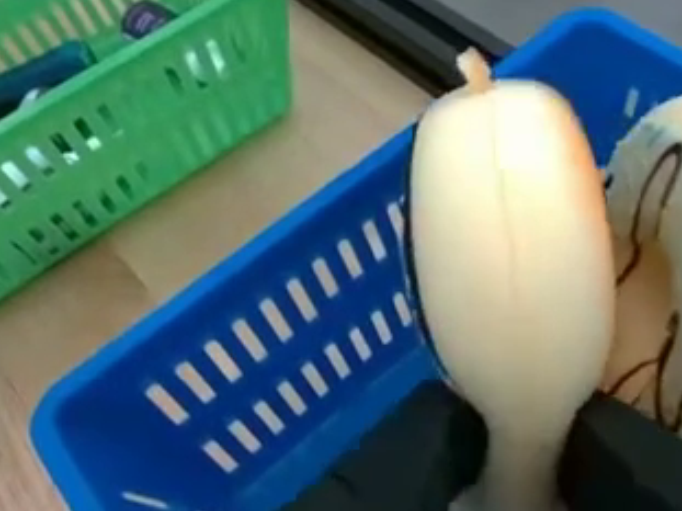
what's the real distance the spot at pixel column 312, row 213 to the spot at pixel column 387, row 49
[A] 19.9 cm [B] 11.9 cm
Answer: [B]
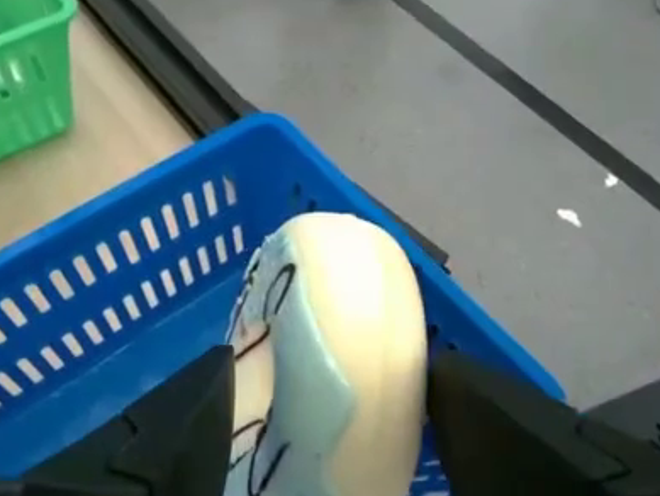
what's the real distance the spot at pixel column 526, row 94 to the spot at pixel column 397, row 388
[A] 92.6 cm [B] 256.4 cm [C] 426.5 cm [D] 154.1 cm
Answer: [D]
